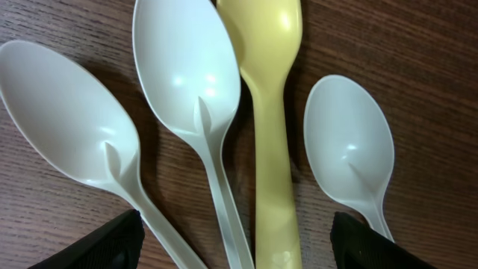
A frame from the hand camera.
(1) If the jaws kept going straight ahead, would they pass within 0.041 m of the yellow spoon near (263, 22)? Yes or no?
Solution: no
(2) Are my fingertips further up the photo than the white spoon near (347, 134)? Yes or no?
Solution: No.
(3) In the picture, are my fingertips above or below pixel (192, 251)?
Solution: The fingertips appear above pixel (192, 251) in the picture.
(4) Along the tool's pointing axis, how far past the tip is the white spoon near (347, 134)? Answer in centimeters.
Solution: 2.5 cm along the approach axis.
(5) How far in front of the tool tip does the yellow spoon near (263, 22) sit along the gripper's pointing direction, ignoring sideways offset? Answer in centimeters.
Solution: About 3.3 cm, forward only.
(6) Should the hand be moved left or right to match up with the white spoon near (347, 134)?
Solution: Easy: right.
